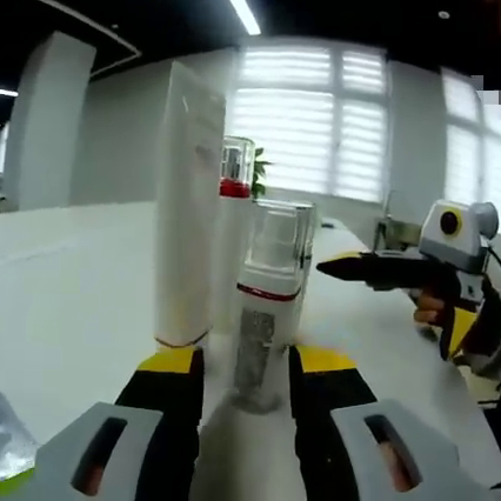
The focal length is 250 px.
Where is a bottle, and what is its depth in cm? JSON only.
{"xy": [268, 286], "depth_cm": 11.6}
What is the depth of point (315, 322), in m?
0.258
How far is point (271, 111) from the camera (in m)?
2.405
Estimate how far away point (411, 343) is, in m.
0.207
